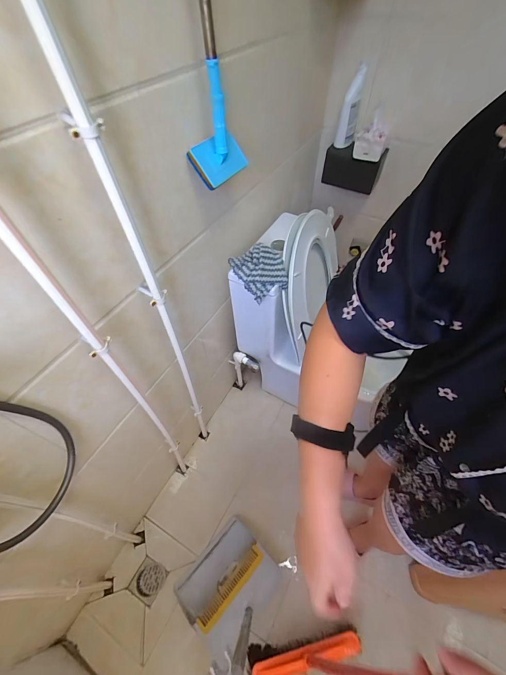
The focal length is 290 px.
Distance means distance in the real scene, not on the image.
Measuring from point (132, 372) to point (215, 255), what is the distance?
0.396 metres

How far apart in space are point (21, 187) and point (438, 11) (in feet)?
3.467

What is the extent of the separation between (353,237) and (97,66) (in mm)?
1156

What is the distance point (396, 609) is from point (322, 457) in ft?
3.420

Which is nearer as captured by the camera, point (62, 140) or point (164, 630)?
point (62, 140)

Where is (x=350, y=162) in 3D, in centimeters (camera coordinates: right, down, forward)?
(33.7, -60.9, 100.8)

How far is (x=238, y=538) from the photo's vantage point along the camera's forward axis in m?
1.062

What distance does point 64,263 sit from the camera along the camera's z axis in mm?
458

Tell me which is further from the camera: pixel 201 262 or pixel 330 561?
pixel 201 262

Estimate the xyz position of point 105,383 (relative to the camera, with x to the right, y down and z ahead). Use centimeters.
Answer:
(-32.2, 10.1, 63.4)

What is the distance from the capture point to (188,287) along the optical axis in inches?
32.39

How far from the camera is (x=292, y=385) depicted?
1234 mm

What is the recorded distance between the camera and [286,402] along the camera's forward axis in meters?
1.343

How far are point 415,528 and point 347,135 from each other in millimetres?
1155

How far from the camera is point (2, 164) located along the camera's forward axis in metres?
0.340

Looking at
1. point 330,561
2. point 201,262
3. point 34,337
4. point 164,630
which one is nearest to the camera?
point 330,561

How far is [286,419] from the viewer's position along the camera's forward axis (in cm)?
129.6

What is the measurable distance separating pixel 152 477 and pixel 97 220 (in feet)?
3.095

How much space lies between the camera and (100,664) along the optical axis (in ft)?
2.866

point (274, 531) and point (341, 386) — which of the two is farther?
point (274, 531)

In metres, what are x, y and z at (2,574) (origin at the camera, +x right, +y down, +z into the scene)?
(-0.508, 0.480, 0.588)

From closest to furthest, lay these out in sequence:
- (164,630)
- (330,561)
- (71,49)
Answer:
(330,561)
(71,49)
(164,630)

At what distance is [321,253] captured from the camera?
0.961m
